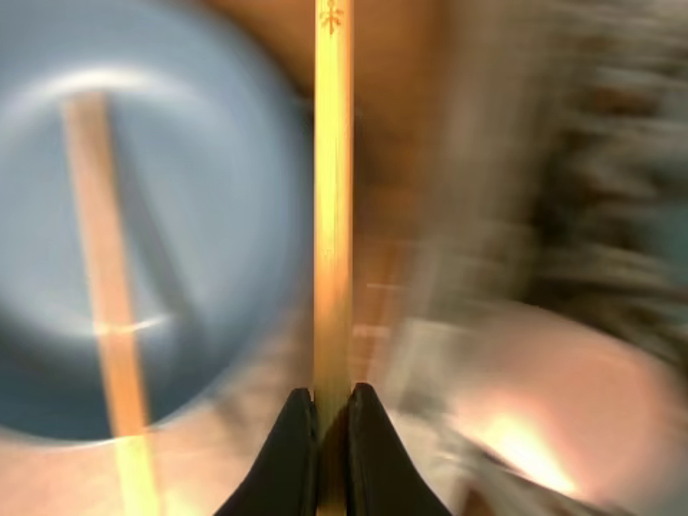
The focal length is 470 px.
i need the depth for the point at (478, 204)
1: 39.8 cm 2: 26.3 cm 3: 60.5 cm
2
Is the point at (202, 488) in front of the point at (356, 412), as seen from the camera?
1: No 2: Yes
1
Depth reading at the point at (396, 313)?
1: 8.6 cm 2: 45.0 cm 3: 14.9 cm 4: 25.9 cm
4
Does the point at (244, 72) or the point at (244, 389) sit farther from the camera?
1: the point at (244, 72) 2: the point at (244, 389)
2
